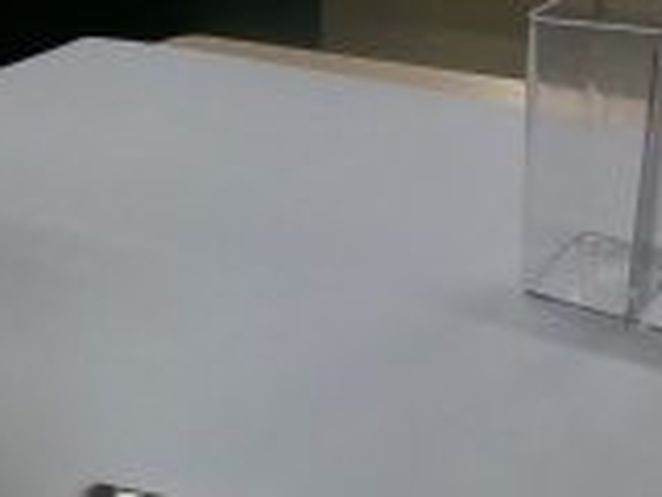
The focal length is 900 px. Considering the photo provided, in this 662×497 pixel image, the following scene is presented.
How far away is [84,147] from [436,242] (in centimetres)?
22.9

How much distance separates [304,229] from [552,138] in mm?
130

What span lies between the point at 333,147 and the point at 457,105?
0.085m

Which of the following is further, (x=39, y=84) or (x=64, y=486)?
(x=39, y=84)

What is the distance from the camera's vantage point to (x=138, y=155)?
489 millimetres

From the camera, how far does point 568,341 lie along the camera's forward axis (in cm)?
30.1

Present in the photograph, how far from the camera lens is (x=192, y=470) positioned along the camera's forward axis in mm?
259

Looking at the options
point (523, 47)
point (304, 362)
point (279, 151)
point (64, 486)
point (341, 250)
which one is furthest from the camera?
point (523, 47)

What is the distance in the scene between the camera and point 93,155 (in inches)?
19.48

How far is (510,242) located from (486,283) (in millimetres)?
35

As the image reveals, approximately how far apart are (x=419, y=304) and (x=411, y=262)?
0.031 meters

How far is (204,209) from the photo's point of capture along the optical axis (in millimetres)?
419

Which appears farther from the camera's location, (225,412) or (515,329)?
(515,329)

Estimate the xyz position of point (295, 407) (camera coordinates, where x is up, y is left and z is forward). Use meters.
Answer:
(-0.051, 0.011, 0.281)

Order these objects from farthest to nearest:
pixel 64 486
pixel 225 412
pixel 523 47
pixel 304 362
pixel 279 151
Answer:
1. pixel 523 47
2. pixel 279 151
3. pixel 304 362
4. pixel 225 412
5. pixel 64 486

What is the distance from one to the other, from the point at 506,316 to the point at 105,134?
0.958ft

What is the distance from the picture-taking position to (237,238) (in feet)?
1.280

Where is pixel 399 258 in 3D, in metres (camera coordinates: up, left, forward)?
(-0.005, -0.027, 0.364)

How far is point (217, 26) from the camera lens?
1.335 m

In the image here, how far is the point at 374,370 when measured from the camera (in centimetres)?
29.6

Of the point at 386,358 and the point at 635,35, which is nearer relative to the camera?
the point at 635,35

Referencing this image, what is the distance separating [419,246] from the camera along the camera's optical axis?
36.9cm

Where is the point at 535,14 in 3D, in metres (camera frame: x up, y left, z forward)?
(0.072, -0.063, 0.286)
